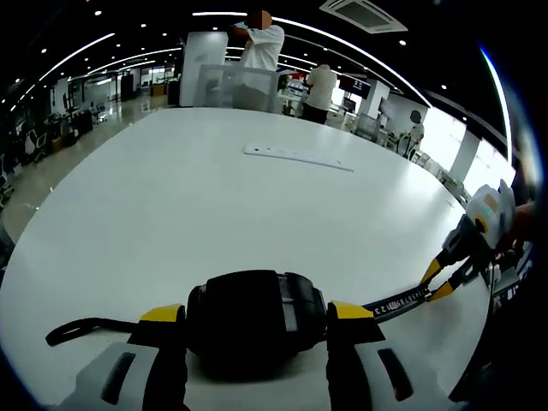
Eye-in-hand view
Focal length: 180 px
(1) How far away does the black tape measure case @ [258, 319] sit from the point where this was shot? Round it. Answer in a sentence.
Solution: I'd estimate 3 inches.
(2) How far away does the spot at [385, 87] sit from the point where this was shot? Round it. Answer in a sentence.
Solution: I'd estimate 154 inches.
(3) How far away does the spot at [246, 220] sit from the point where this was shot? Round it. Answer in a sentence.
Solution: I'd estimate 9 inches.
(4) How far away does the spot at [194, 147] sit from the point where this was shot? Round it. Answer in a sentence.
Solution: I'd estimate 14 inches.
